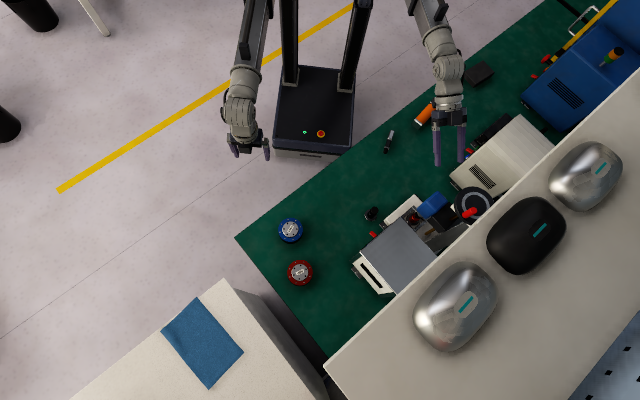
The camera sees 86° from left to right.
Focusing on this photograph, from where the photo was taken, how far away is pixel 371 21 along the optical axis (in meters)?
2.698

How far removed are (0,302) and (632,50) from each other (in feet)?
10.555

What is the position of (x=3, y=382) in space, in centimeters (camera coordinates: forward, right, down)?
(182.2, -166.9, 96.2)

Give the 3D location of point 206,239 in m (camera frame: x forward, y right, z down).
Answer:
(2.113, -0.694, 0.242)

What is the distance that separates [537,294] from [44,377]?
2.367 metres

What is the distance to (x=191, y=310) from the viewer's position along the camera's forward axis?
113.6cm

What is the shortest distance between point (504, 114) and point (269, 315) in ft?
4.693

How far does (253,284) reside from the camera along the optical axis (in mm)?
2052

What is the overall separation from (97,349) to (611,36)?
2.781 metres

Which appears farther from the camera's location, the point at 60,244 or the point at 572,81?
the point at 60,244

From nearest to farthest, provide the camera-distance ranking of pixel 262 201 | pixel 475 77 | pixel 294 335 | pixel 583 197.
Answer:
pixel 583 197, pixel 475 77, pixel 294 335, pixel 262 201

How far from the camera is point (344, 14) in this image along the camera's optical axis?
8.862 feet

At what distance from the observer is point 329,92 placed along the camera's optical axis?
217.8 cm

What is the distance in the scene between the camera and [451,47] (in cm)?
87.0

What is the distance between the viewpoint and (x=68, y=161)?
86.74 inches

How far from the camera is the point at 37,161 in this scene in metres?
2.190

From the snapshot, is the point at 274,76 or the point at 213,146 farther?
the point at 274,76

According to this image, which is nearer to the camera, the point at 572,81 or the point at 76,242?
the point at 572,81

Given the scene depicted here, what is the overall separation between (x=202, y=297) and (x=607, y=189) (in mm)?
1097

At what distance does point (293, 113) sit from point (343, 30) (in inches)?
39.42

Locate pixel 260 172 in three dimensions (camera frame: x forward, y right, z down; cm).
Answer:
(226.5, -39.0, -18.0)

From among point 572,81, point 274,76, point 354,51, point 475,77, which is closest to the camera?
point 572,81

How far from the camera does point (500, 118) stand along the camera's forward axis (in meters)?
1.472
